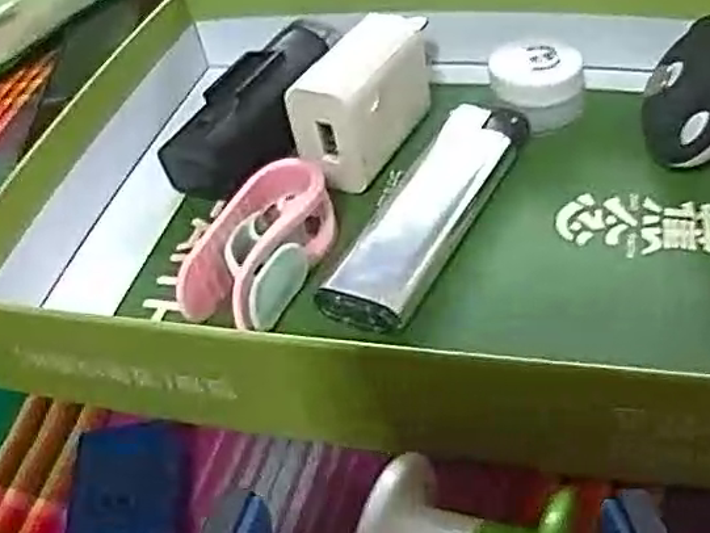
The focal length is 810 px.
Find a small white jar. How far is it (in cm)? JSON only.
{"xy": [538, 83], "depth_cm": 21.0}
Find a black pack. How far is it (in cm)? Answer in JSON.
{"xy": [236, 122], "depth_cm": 21.4}
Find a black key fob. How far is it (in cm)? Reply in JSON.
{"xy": [696, 109], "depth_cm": 19.5}
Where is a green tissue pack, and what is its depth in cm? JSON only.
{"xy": [7, 4], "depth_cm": 31.2}
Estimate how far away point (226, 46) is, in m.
0.268
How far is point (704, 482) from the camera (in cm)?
14.3
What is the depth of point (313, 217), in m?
0.199
